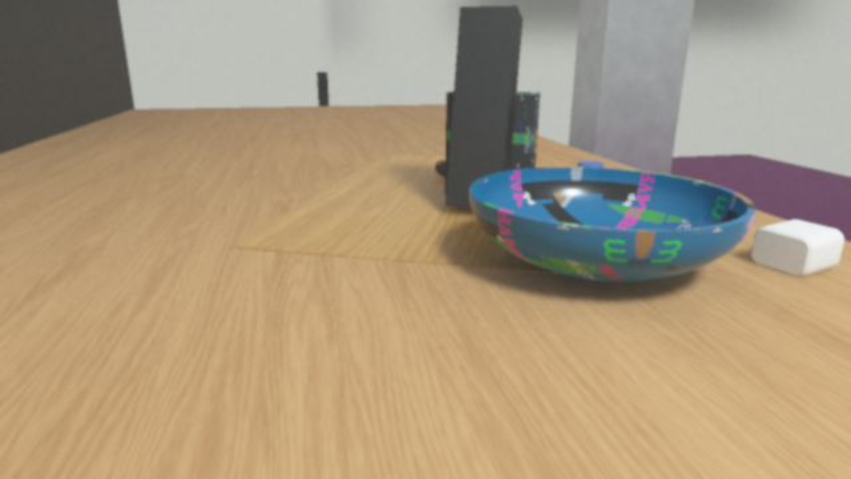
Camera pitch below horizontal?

18°

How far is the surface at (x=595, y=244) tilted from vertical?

12°

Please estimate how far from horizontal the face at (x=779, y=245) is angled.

90°

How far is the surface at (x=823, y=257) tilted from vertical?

0°

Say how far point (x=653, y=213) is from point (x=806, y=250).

11.8 cm

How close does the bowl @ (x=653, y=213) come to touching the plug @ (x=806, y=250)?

3.3 cm

